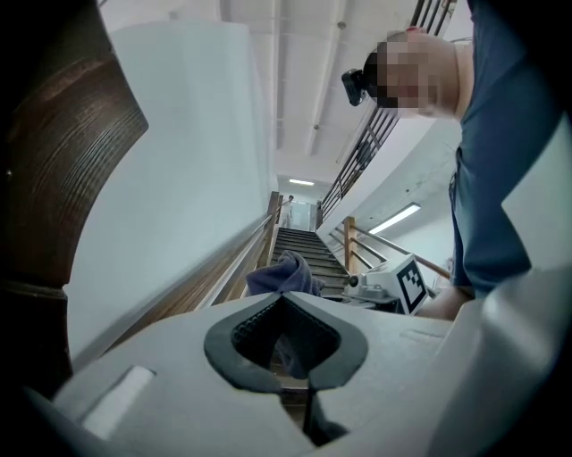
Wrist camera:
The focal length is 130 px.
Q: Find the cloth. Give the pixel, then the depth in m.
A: column 284, row 273, 0.13 m
